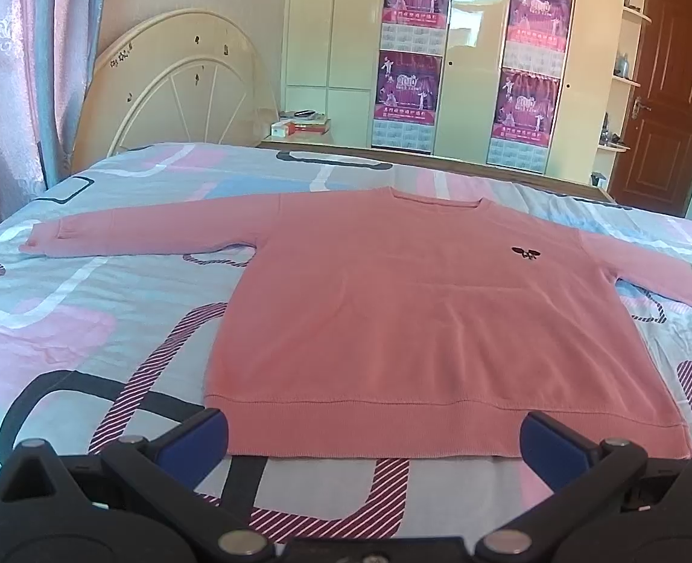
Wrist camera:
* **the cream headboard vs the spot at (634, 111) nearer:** cream headboard
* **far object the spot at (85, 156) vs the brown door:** brown door
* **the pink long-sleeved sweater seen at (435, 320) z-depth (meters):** 0.463
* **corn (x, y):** Not visible.
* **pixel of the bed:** (53, 320)
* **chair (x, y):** Chair not visible.
